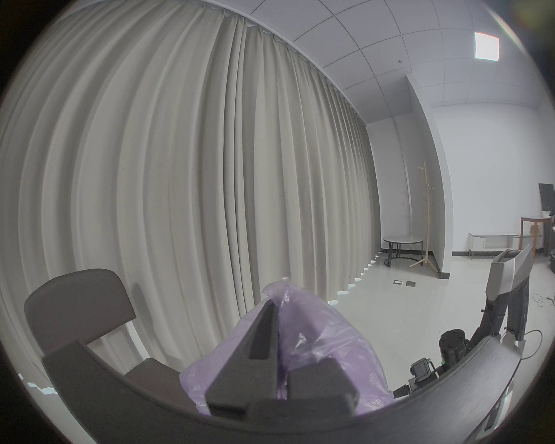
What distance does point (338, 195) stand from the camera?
1.440 metres

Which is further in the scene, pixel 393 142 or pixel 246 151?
pixel 393 142

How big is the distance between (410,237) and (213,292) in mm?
3009

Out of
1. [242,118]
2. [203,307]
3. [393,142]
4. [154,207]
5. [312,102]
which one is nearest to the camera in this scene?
[154,207]

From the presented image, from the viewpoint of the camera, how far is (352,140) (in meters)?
1.864

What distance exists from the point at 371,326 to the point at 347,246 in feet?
2.690

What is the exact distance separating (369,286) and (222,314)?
5.632ft

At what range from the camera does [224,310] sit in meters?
0.647

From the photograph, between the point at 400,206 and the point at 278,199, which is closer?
the point at 278,199

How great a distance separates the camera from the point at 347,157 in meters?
1.628

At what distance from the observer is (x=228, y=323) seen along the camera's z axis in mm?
642

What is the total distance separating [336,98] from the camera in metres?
1.682

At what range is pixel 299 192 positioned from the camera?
105.4 cm

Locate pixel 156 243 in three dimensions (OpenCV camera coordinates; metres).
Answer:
(-0.477, 0.081, 0.488)

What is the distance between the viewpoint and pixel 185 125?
53.4 centimetres

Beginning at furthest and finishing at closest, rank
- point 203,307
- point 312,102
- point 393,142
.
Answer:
point 393,142
point 312,102
point 203,307

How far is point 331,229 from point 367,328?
2.986ft

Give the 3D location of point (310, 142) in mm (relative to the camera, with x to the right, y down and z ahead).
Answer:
(285, -674, 1155)

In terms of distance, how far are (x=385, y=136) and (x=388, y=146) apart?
0.829 ft

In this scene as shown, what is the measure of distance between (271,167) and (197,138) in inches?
17.91

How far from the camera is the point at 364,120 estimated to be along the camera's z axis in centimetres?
253.7

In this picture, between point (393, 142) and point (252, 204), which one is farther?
point (393, 142)

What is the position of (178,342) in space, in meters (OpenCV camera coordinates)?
(-0.441, 0.538, 0.474)
